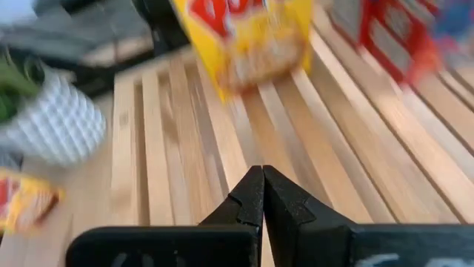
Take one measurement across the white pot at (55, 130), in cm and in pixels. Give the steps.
True span: about 11.9 cm
Edges: (24, 106), (87, 156)
Apparent span = sqrt((87 - 24)^2 + (156 - 106)^2) = 80 px
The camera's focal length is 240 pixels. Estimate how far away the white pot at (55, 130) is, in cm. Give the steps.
Distance = focal length * true span / apparent span = 240 * 11.9 / 80 = 35.7 cm
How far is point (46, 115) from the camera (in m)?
0.335
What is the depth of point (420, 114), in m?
0.147
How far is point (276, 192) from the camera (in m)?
0.077
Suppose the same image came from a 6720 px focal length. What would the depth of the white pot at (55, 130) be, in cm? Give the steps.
Distance = focal length * true span / apparent span = 6720 * 11.9 / 80 = 999.6 cm
